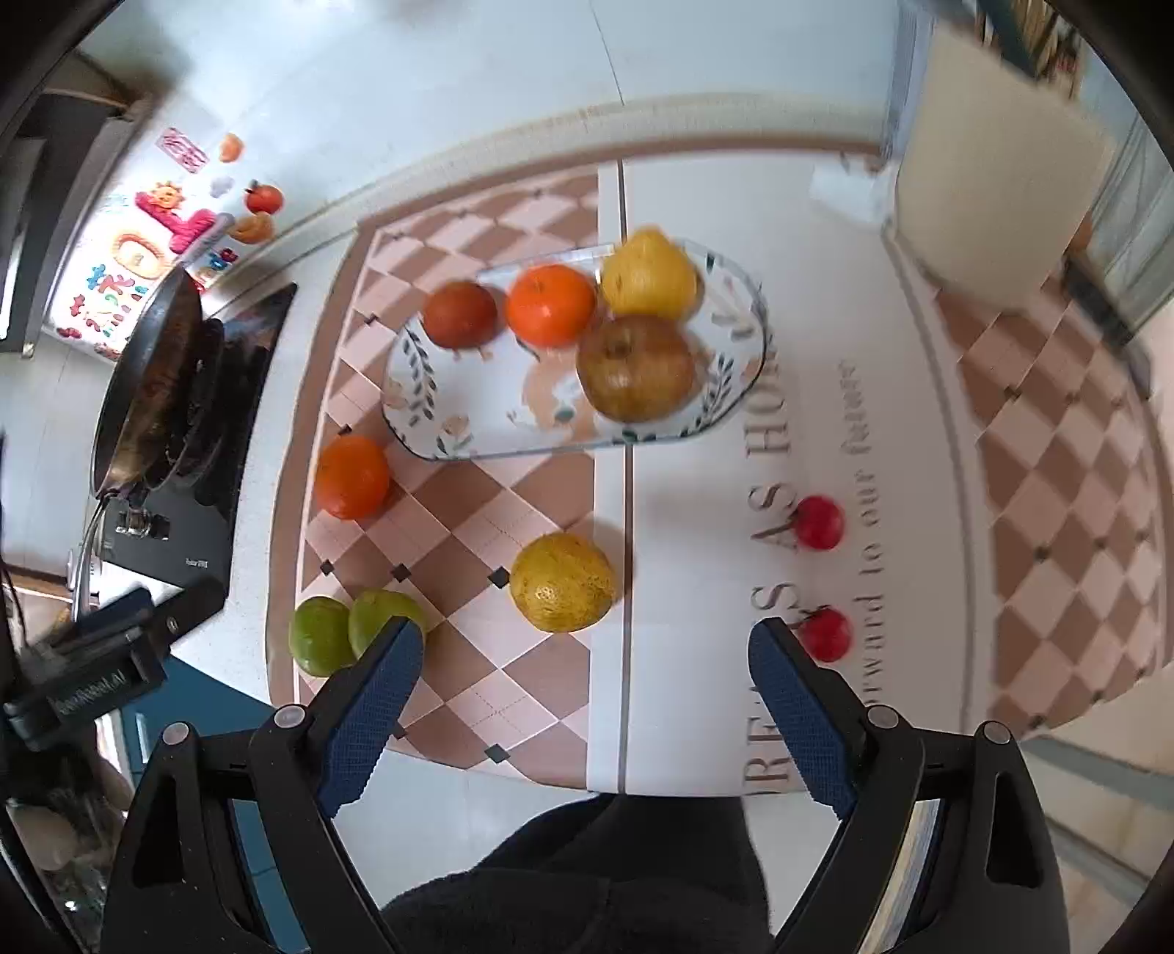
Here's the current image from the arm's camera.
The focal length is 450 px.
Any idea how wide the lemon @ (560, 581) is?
0.052 m.
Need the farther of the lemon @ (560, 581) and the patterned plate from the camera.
The patterned plate.
